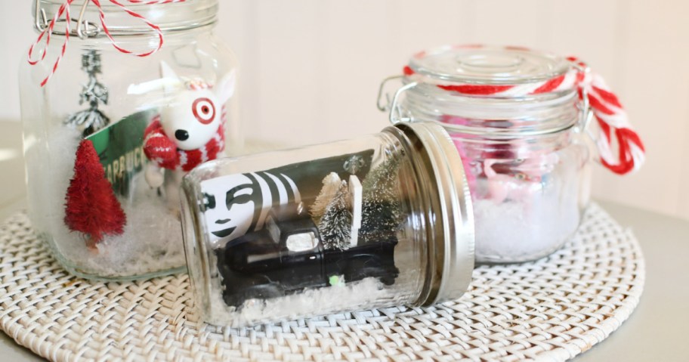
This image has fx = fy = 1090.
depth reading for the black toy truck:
52.3 cm
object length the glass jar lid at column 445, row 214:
8.7 cm
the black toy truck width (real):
3.9 cm
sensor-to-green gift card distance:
57.4 cm
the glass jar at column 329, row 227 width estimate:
8.2 cm
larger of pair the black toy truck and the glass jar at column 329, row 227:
the glass jar
